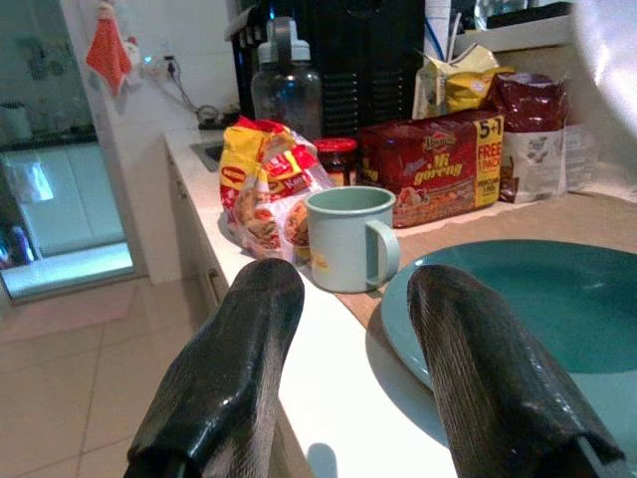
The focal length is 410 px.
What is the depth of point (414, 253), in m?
0.429
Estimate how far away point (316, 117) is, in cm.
54.1
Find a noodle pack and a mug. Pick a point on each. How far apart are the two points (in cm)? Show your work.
Noodle pack: pixel (433, 164), depth ≈ 48.4 cm
Mug: pixel (348, 240), depth ≈ 33.9 cm
Difference across the image ≈ 14.1 cm
Depth difference = 48.4 - 33.9 = 14.5 cm
Distance = √(difference across the image² + depth difference²) = √(14.1² + 14.5²) = 20.2 cm
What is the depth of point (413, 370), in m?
0.226
